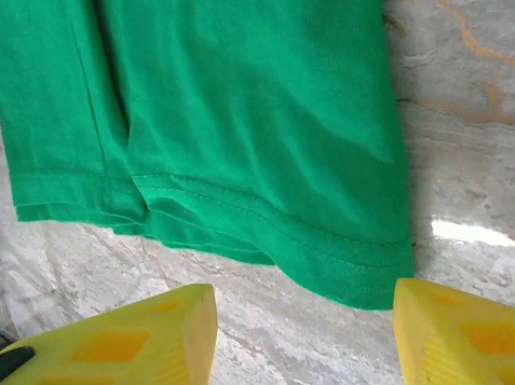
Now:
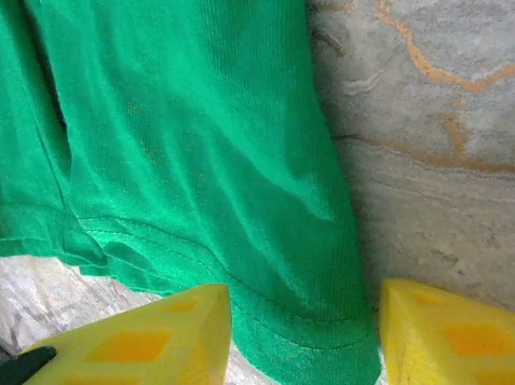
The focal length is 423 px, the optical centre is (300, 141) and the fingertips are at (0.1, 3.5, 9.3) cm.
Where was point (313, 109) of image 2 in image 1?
[385, 74]
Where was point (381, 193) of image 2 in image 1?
[427, 146]
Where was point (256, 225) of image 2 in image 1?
[319, 171]
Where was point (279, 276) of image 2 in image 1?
[339, 210]
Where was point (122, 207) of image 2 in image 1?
[178, 164]
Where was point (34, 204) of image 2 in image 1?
[67, 169]
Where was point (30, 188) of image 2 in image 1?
[66, 153]
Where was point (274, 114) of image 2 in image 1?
[355, 76]
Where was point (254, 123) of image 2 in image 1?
[334, 84]
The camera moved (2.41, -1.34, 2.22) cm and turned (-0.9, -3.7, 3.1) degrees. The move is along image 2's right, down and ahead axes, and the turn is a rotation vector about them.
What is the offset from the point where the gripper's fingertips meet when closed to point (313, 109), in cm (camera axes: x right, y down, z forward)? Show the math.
Same point in image 1: (385, 74)
Lens distortion: small
With the camera's turn undone = (385, 74) rotated by (0.9, 3.7, -3.1) degrees = (410, 61)
Parallax in x = 410 - 313 = 97 px
Pixels from centre = 410 - 300 = 110 px
Depth = (focal length * move right - pixels from centre * move ahead) / parallax = (423 * 2.41 - 110 * 2.22) / 97 = (1019.43 - 244.2) / 97 = 775.23 / 97 = 8.0 cm
Right of the camera = (x - centre x) * depth / focal length = (313 - 300) * 8.0 / 423 = 0.2 cm
Down from the camera = (y - centre y) * depth / focal length = (109 - 141) * 8.0 / 423 = -0.6 cm
Offset = (right, down, depth) - fingertips = (0.2, -0.6, 8.0) - (0.1, 3.5, 9.3) = (0.1, -4.1, -1.3) cm
Between the fingers? no
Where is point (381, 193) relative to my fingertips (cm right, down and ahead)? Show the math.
Same point in image 1: (427, 146)
Lens distortion: small
With the camera's turn undone = (427, 146) rotated by (0.9, 3.7, -3.1) degrees = (457, 132)
Parallax in x = 457 - 381 = 76 px
Pixels from centre = 457 - 300 = 157 px
Depth = (focal length * move right - pixels from centre * move ahead) / parallax = (423 * 2.41 - 157 * 2.22) / 76 = (1019.43 - 348.54) / 76 = 670.89 / 76 = 8.8 cm
Right of the camera = (x - centre x) * depth / focal length = (381 - 300) * 8.8 / 423 = 1.7 cm
Down from the camera = (y - centre y) * depth / focal length = (193 - 141) * 8.8 / 423 = 1.1 cm
Offset = (right, down, depth) - fingertips = (1.7, 1.1, 8.8) - (0.1, 3.5, 9.3) = (1.6, -2.4, -0.5) cm
Between the fingers? no
